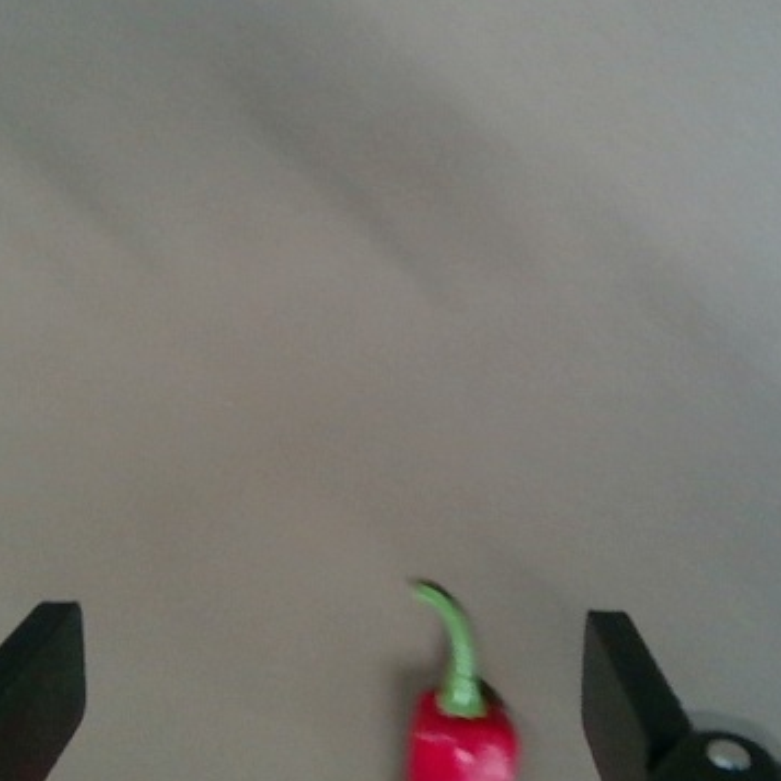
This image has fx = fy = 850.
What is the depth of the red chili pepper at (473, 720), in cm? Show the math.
Physical span ≈ 3.8 cm
Opposite edges: (414, 716), (512, 724)
Span in the image = √((512 - 414)² + (724 - 716)²) = 98 px
Distance from the camera = focal length · physical span / span in the image = 850 · 3.8 / 98 = 33.0 cm
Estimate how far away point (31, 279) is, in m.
0.320
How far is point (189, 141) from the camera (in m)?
0.286
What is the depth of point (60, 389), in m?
0.335
